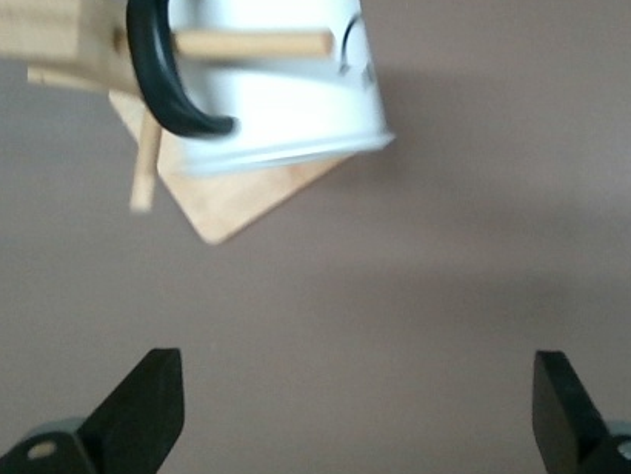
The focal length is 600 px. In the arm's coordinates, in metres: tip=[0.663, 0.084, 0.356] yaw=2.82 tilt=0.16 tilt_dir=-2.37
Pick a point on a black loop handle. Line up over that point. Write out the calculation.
Black loop handle: pixel (150, 34)
Going straight down, the gripper lands at: (356, 250)
Offset right in the image ≈ -0.066 m
Offset up in the image ≈ 0.106 m
Image right, in the arm's axes = (cos(yaw), sin(yaw)) = (cos(2.82), sin(2.82)) = (-0.949, 0.316)
Image up, in the arm's axes = (-sin(yaw), cos(yaw)) = (-0.316, -0.949)
Move = offset right × image right + offset up × image up = -0.066 × (-0.949, 0.316) + 0.106 × (-0.316, -0.949) = (0.029, -0.121) m
Target = tip + move = (0.663, 0.084) + (0.029, -0.121) = (0.692, -0.037) m
Distance to move = √(0.029² + (-0.121)²) = 0.124 m
Lined up to begin with (within 0.02 m)? 0.124 ≥ 0.02, so no
